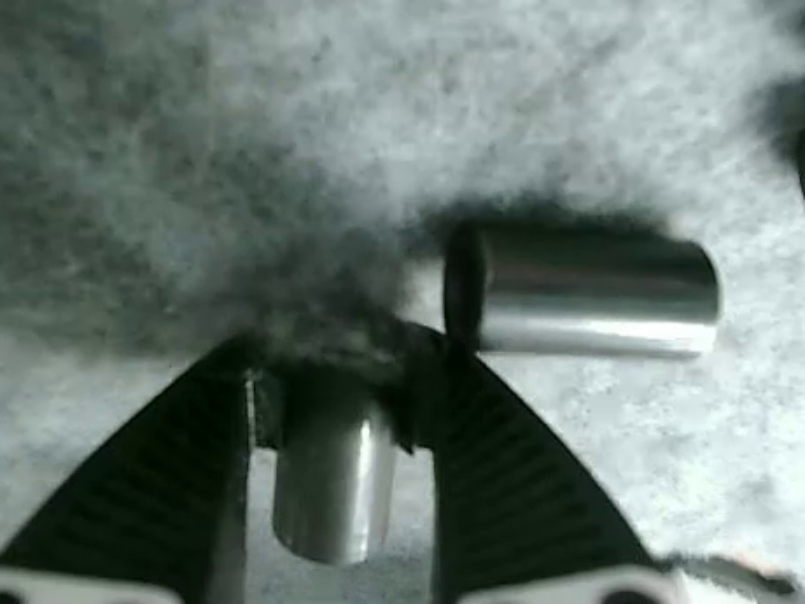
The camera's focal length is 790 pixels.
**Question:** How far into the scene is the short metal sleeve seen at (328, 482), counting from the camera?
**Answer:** The camera is 0.110 meters from the short metal sleeve seen at (328, 482).

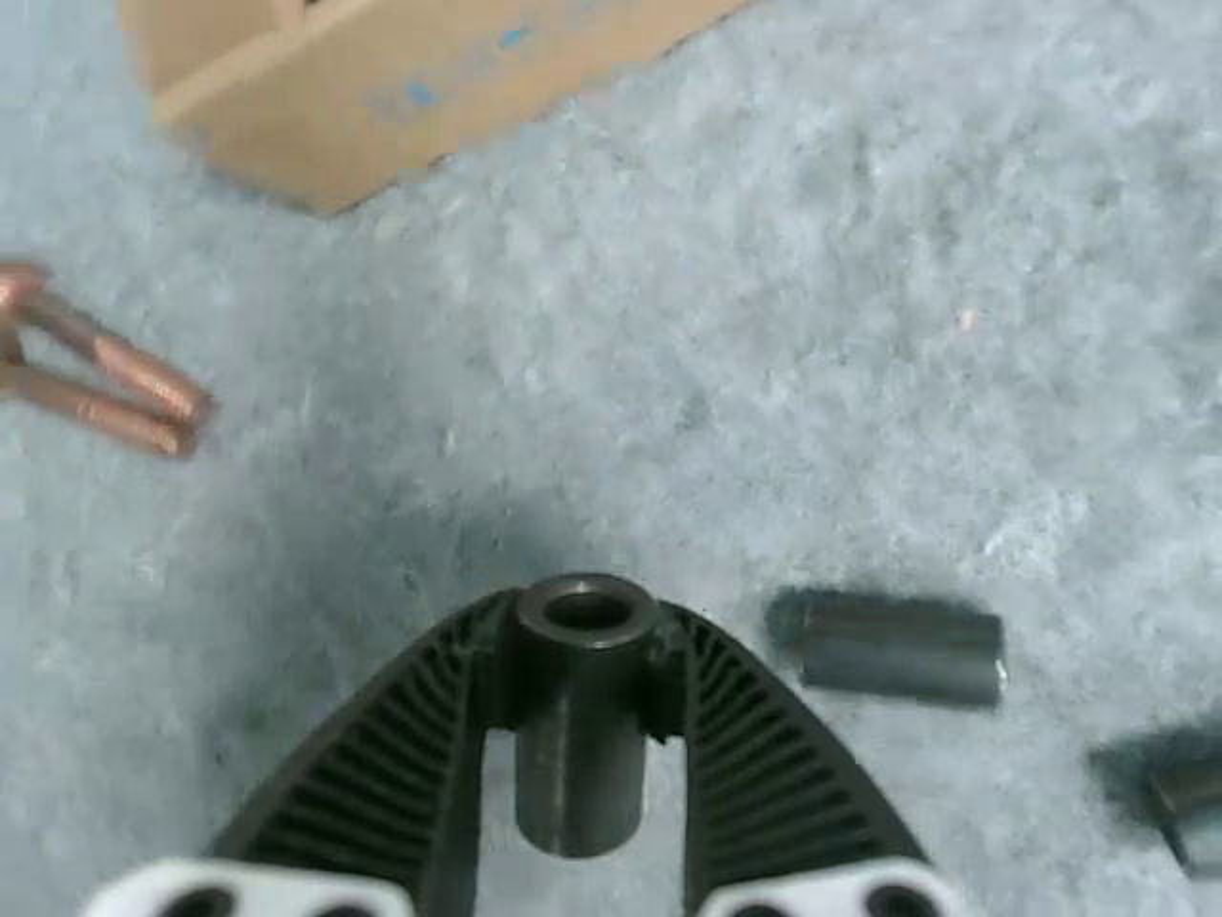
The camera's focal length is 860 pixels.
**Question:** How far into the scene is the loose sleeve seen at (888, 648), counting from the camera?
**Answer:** The camera is 0.149 meters from the loose sleeve seen at (888, 648).

